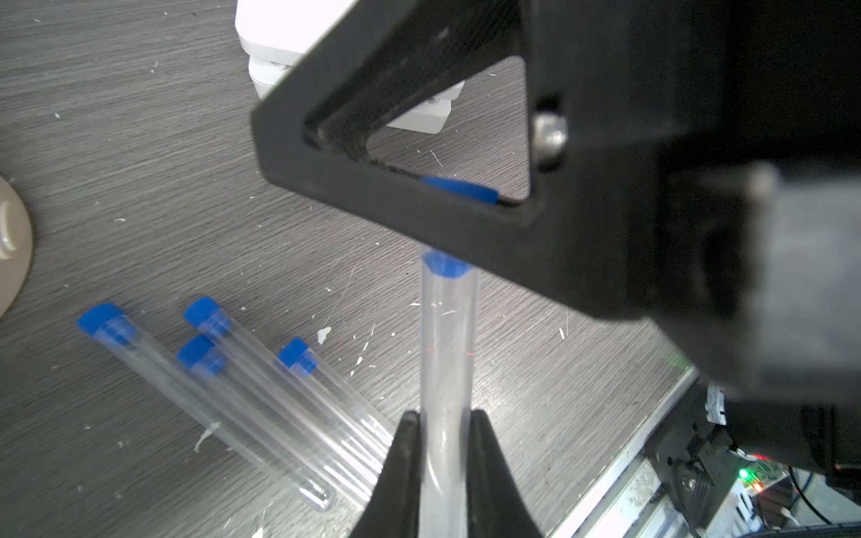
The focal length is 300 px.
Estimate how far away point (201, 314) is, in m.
0.169
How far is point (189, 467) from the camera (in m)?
0.160
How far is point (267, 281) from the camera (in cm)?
19.2
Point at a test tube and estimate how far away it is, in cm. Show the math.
Pixel: (103, 322)
Endpoints: (89, 310), (333, 504)
Span in pixels = √((333 - 89)² + (504 - 310)²) = 312 px
True span ≈ 16.4 cm
Distance from the camera = focal length × true span / span in pixels = 300 × 16.4 / 312 = 15.8 cm
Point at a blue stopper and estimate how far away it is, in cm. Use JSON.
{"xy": [204, 314], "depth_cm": 16.9}
